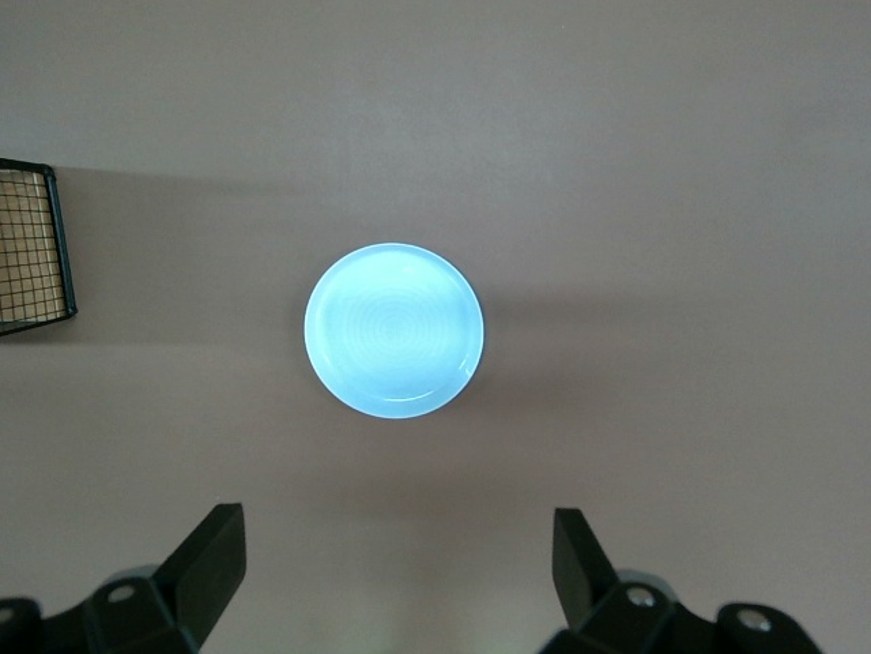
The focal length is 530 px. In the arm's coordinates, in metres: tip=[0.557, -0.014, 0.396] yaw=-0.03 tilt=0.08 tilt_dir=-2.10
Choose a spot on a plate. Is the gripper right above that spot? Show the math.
Plate: at (395, 320)
Where the gripper would land: (439, 317)
Error right in the picture ≈ -0.045 m
Error up in the picture ≈ -0.004 m
Picture right, in the arm's axes = (cos(yaw), sin(yaw)) = (cos(-0.03), sin(-0.03)) = (1.000, -0.030)
Picture up, in the arm's axes = (-sin(yaw), cos(yaw)) = (0.030, 1.000)
Move = error right * picture right + error up * picture up = -0.045 * (1.000, -0.030) + (-0.004) * (0.030, 1.000) = (-0.045, -0.003) m
New position = tip + move = (0.557, -0.014) + (-0.045, -0.003) = (0.512, -0.017) m
Length of the move = sqrt((-0.045)^2 + (-0.003)^2) = 0.045 m
Lined up (within 0.02 m)? 0.045 >= 0.02, so no
